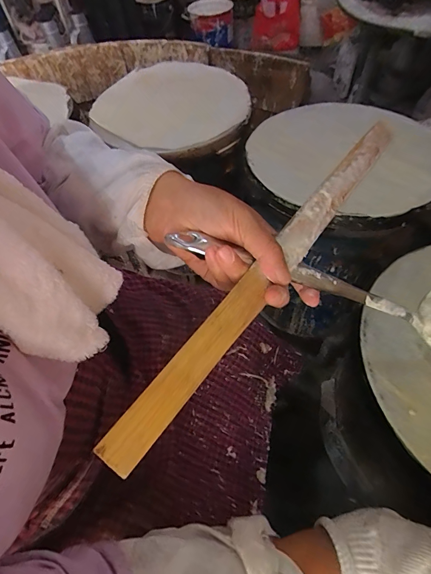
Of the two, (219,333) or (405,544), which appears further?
(405,544)

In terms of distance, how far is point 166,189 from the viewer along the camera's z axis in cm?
28.3

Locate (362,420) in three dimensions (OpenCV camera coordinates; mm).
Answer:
(232, 212, 537)

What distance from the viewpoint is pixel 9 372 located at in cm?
24.5

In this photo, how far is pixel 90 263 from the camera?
27.3cm

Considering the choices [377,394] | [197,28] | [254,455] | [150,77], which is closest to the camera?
[377,394]

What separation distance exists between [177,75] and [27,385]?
0.95 metres

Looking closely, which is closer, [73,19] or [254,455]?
[254,455]

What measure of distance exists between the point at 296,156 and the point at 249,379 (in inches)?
17.08

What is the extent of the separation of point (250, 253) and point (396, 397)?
275 millimetres

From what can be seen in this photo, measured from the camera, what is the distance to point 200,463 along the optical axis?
551 millimetres

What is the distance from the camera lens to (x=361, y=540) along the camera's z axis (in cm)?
31.6

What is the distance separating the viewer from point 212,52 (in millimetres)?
1241

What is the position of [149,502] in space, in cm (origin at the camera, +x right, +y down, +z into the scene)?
(-8.0, 26.3, 41.4)

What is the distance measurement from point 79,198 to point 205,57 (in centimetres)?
123.2

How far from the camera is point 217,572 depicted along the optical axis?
0.907 ft

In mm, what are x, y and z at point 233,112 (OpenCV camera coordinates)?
(45, -421, 820)

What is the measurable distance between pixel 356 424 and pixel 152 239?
46.7 centimetres

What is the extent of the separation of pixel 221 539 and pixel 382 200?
1.915 feet

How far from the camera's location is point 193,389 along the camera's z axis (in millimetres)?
231

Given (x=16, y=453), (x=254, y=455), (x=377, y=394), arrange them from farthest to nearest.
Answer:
(x=254, y=455) → (x=377, y=394) → (x=16, y=453)

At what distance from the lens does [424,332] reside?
1.106ft

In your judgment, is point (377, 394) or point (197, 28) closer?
point (377, 394)
